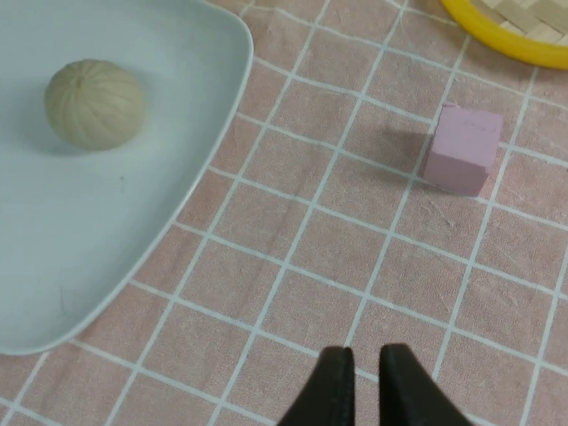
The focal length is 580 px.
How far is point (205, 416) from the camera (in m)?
0.287
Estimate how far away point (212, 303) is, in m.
0.309
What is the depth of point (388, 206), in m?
0.333
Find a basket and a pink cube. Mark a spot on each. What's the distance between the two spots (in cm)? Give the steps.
Basket: pixel (555, 34), depth: about 36.9 cm
Pink cube: pixel (462, 153), depth: about 30.8 cm
Difference across the image: about 11.1 cm
Depth difference = 36.9 - 30.8 = 6.1 cm
Total distance = sqrt(difference across the image^2 + depth difference^2) = sqrt(11.1^2 + 6.1^2) = 12.7 cm
